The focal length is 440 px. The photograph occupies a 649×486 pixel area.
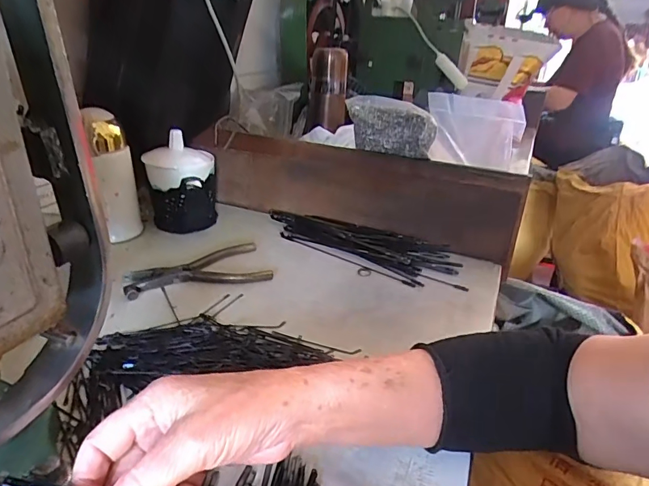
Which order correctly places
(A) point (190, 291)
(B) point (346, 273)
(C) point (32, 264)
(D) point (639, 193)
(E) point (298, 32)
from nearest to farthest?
(C) point (32, 264) → (A) point (190, 291) → (B) point (346, 273) → (E) point (298, 32) → (D) point (639, 193)

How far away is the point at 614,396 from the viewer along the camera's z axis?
26.1 centimetres

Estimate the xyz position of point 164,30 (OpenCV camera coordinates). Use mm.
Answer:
(-193, -257, 531)

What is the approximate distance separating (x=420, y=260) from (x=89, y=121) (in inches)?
16.65

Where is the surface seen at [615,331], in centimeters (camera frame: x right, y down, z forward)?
(48.8, 14.9, 74.1)

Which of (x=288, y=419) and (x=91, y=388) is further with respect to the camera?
(x=91, y=388)

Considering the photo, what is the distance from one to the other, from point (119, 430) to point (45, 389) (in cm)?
4.3

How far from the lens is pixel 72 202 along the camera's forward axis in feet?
0.75

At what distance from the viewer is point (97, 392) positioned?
1.133ft

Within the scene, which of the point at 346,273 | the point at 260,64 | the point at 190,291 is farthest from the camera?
the point at 260,64

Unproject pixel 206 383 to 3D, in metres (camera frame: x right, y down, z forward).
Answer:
(-0.065, 0.077, 0.241)

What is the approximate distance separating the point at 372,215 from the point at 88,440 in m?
0.46

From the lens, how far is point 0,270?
166mm

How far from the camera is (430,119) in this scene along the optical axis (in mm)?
552

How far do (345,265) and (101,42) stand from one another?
0.42 m

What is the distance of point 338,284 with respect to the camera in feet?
1.68

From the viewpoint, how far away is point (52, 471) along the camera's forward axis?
0.812ft

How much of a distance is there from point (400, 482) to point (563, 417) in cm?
12.1

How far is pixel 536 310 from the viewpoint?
815 mm

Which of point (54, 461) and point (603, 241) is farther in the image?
point (603, 241)

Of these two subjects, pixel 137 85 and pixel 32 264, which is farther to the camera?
pixel 137 85

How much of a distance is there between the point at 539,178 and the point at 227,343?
4.635ft

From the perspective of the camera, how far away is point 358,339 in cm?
42.0
